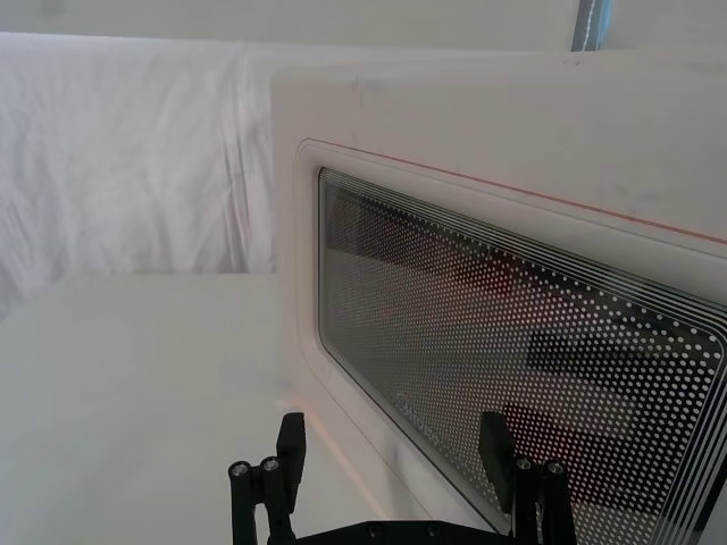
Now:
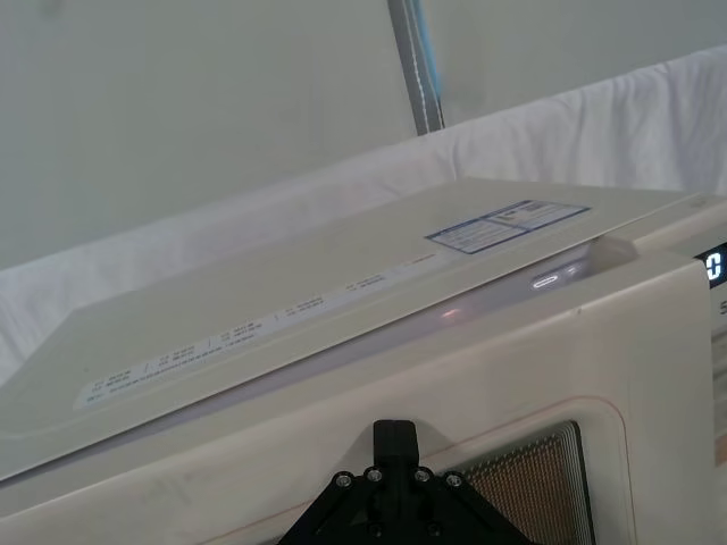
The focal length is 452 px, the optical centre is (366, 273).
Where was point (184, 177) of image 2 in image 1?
[365, 39]
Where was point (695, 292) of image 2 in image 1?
out of view
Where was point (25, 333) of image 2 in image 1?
[247, 92]
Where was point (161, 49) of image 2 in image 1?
out of view
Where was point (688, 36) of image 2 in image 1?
out of view
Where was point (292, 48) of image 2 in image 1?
out of view
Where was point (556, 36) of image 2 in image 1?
out of view
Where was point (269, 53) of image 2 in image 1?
out of view
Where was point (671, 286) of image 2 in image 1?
out of view
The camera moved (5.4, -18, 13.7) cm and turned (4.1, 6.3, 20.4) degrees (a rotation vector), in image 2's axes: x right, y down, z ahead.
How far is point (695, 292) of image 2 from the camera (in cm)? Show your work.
Match in image 1: out of view, so can't triangulate
Depth ≈ 18.8 cm
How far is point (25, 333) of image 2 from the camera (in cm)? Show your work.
Match in image 1: (247, 92)
Lens distortion: small
Corrected for the turn = (247, 92) rotated by (-4.1, -6.3, -20.4) degrees = (144, 183)
Disparity in y = 183 - 333 = -150 px
Pixels from centre = 183 - 273 = -90 px
Depth = (focal length · move down - pixels from centre · move ahead) / disparity = (452 · (-18) - (-90) · 13.7) / (-150) = (-8136 - (-1233)) / (-150) = -6903 / (-150) = 46.0 cm
